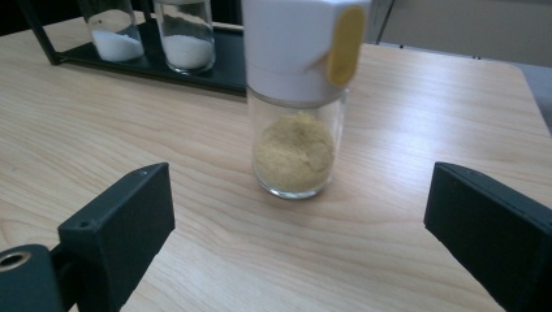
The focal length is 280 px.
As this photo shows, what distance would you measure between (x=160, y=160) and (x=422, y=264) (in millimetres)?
204

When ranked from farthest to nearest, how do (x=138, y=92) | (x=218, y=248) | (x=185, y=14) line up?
(x=138, y=92) → (x=185, y=14) → (x=218, y=248)

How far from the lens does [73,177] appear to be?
221mm

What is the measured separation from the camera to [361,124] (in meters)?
0.28

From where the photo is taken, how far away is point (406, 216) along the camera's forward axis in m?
0.19

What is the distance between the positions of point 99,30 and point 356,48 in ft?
1.16

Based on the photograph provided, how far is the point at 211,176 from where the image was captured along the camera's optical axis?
8.72 inches

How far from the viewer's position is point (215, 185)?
0.702ft

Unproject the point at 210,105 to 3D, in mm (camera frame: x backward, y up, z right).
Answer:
(-306, 54, -70)

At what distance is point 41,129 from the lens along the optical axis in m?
0.27

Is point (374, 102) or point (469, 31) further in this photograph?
point (469, 31)

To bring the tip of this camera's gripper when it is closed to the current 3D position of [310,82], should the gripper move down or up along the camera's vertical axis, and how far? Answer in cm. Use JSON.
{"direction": "up", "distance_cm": 4.2}

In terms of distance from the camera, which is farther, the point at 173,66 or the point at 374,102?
the point at 173,66

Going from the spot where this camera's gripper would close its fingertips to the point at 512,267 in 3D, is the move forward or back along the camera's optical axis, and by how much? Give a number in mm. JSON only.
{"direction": "back", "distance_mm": 48}

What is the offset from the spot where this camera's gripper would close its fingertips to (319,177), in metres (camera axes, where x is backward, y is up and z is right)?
(-0.078, -0.008, 0.021)

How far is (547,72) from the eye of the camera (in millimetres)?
1906

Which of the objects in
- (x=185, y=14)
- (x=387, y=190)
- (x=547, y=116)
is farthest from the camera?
(x=547, y=116)

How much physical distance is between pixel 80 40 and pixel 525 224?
605mm

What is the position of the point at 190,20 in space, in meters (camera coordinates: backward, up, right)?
(-0.300, 0.144, -0.090)

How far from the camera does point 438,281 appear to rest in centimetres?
15.6

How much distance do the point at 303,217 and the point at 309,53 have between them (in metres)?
0.11

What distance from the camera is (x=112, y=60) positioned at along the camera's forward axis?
0.37 m

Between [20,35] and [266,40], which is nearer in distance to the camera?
[266,40]

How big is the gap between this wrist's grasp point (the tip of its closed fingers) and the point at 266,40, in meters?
0.06

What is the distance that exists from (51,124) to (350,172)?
29.3 centimetres

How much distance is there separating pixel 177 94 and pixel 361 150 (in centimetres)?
21.5

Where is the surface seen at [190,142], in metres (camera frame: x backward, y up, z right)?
(-0.255, 0.012, -0.076)
